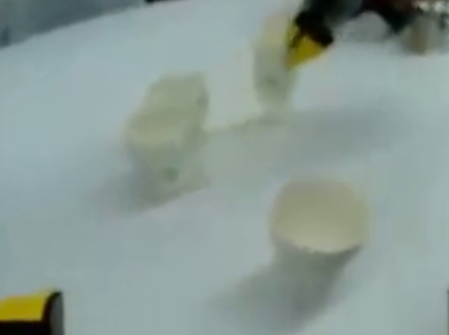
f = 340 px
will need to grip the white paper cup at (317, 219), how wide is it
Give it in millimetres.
70 millimetres

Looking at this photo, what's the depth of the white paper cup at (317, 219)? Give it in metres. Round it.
0.23 metres

